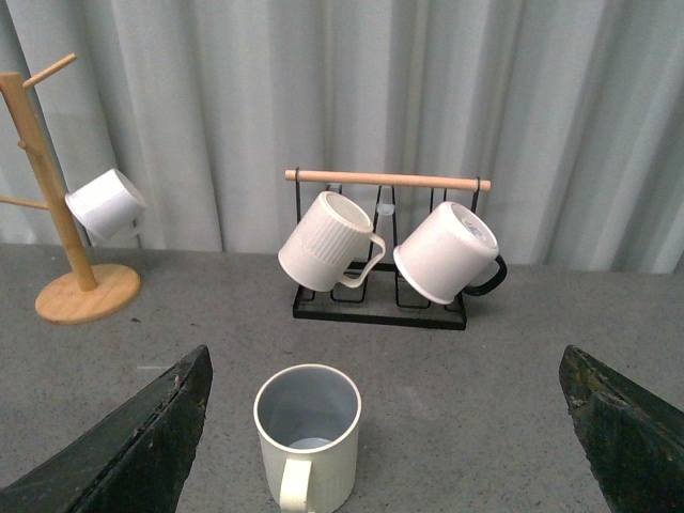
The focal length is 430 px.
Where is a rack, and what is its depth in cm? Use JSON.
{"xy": [91, 293], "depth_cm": 58.2}
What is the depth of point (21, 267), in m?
0.654
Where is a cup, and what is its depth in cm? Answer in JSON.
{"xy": [307, 408], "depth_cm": 38.2}
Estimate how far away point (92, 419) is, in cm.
41.8
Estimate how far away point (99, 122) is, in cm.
60.5
